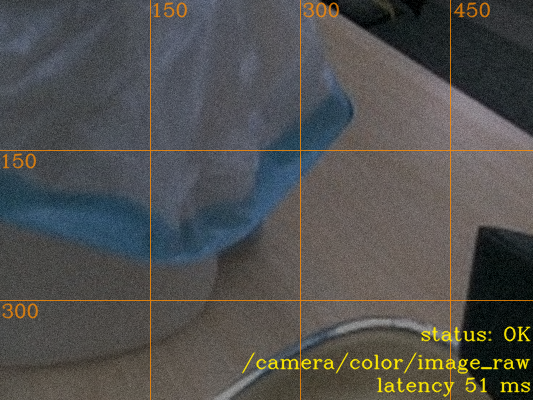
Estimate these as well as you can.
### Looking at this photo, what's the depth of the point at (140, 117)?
It's about 21.1 centimetres away.

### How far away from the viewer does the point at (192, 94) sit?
Around 20.4 centimetres.

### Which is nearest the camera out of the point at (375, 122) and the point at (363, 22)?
The closer one is the point at (375, 122).

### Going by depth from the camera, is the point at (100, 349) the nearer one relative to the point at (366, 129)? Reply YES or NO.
YES.

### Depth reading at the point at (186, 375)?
It's 34.6 centimetres away.

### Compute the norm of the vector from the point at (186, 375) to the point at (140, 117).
It comes to 18.4 centimetres.

